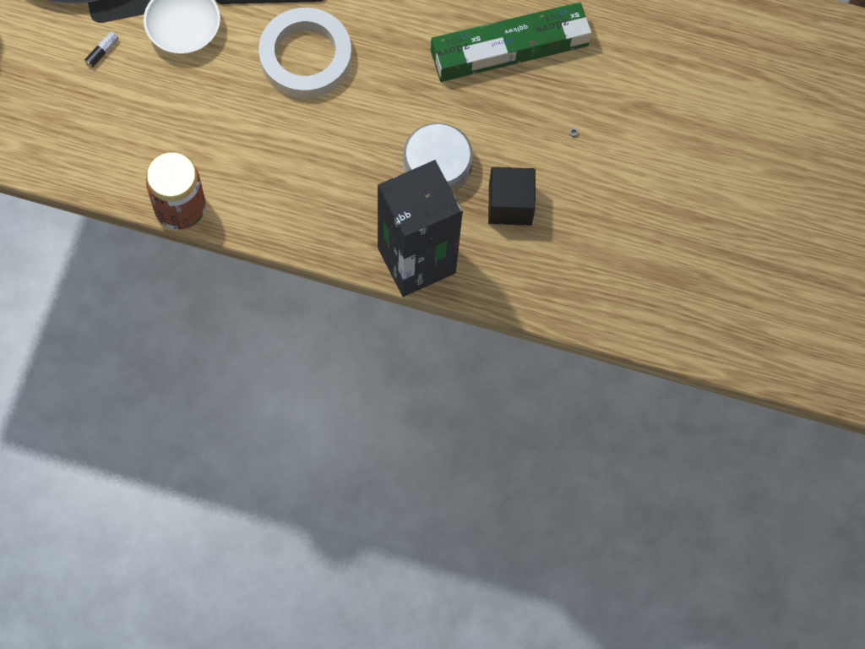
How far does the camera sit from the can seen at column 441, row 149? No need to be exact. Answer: About 7 ft
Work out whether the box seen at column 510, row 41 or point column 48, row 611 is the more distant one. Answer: Point column 48, row 611
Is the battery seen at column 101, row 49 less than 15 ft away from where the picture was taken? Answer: Yes
